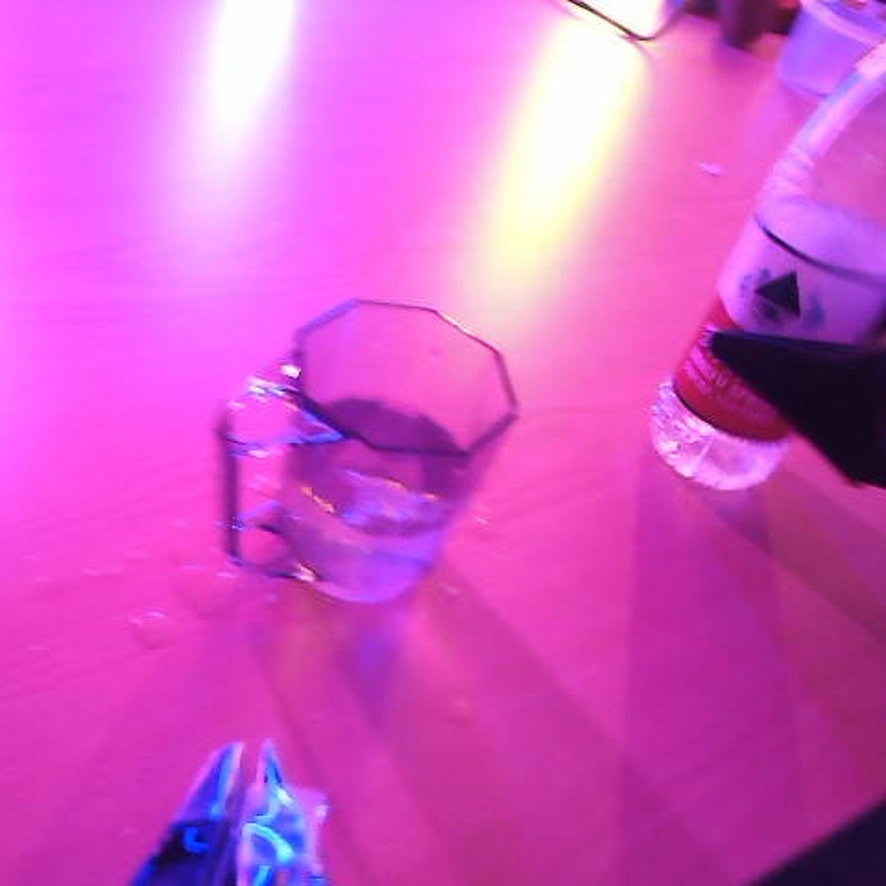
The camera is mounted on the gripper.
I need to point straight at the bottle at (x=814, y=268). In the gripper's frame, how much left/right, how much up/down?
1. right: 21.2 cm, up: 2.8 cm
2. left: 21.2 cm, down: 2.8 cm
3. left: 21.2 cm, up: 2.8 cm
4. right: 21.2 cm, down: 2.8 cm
4

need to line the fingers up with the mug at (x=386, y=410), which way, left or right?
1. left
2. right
2

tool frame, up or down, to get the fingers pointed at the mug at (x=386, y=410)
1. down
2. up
1

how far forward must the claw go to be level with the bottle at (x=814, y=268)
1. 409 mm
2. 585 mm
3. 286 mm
3

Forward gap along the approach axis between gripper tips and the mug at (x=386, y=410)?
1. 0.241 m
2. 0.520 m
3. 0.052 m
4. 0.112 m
1

